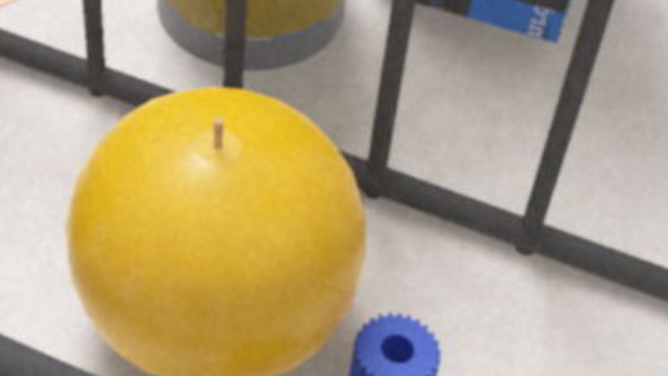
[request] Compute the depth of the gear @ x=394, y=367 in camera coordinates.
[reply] about 38.7 centimeters
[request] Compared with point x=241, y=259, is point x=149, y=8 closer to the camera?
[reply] no
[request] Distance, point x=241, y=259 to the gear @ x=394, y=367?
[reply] about 6.5 centimeters
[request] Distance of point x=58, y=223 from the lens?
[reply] about 43.1 centimeters
